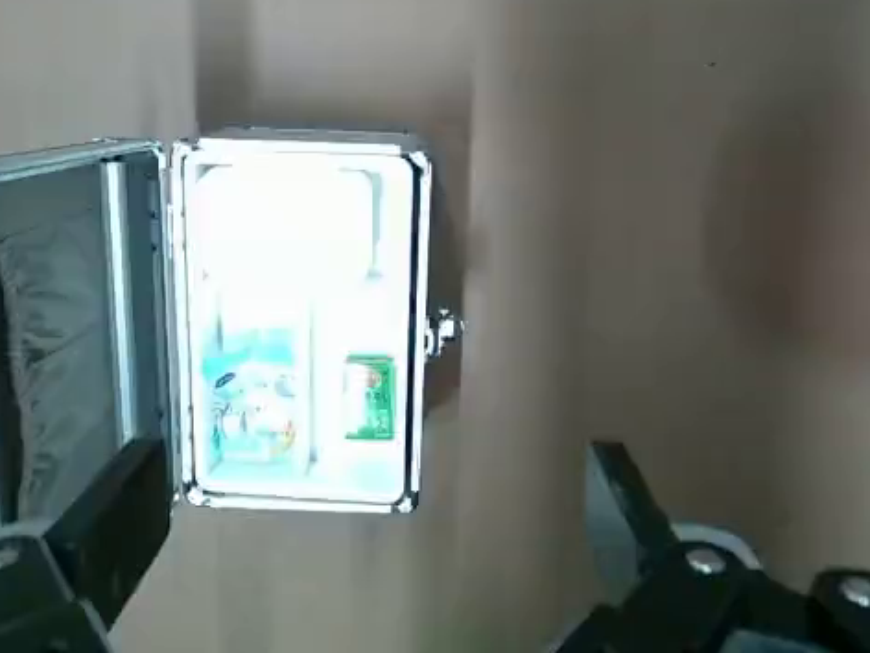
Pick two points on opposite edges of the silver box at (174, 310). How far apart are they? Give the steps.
True size ~ 25.0 cm
Edges: (154, 143), (198, 504)
Size in pixels = sqrt((198 - 154)**2 + (504 - 143)**2) = 364 px
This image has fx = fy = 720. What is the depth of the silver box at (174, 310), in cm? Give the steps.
Depth = focal length * true size / size in pixels = 720 * 25.0 / 364 = 49.5 cm
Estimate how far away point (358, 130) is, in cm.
55.8
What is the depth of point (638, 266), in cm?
57.5
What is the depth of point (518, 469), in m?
0.612
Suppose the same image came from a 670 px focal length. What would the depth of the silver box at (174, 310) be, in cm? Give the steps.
Depth = focal length * true size / size in pixels = 670 * 25.0 / 364 = 46.0 cm
